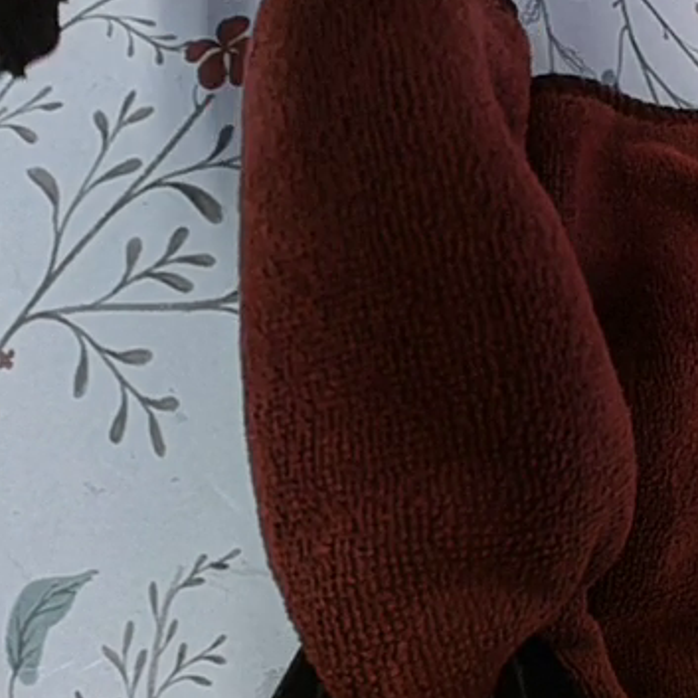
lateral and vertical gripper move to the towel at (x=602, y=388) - 2.1 cm right / 4.2 cm up
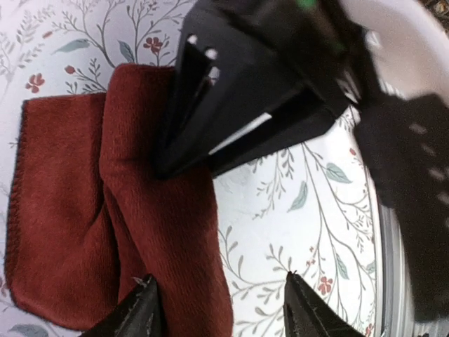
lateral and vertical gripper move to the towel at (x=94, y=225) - 7.2 cm left / 0.6 cm up
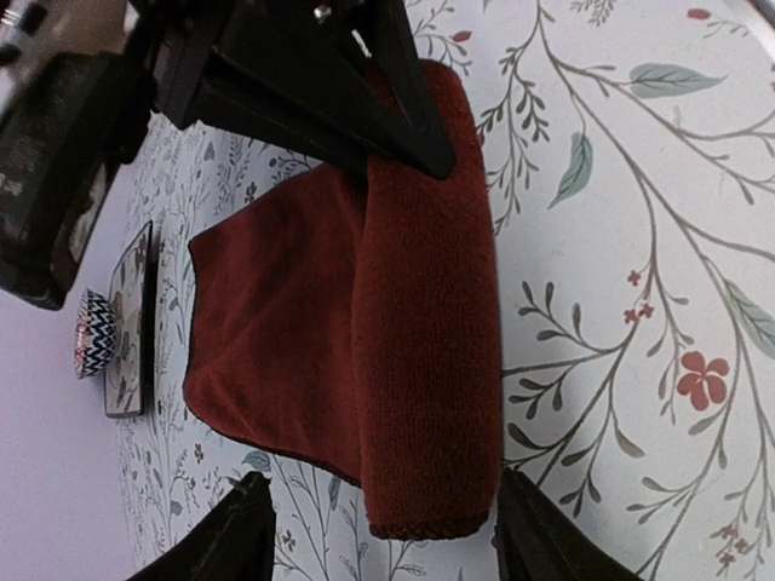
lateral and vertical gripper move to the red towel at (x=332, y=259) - 2.4 cm left / 1.7 cm up
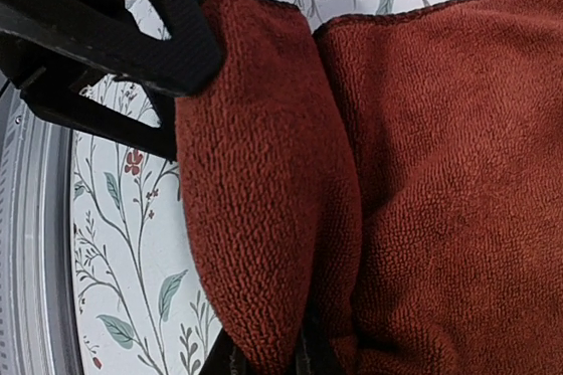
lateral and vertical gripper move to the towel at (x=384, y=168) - 3.8 cm right / 3.3 cm up
